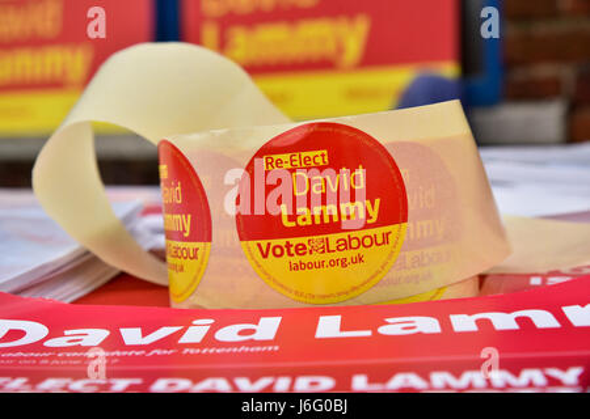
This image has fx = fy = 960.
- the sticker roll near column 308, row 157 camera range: 387 millimetres
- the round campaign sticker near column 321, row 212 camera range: 388 millimetres
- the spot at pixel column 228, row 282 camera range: 403 millimetres
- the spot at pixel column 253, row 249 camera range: 395 millimetres
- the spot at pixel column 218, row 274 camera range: 404 millimetres
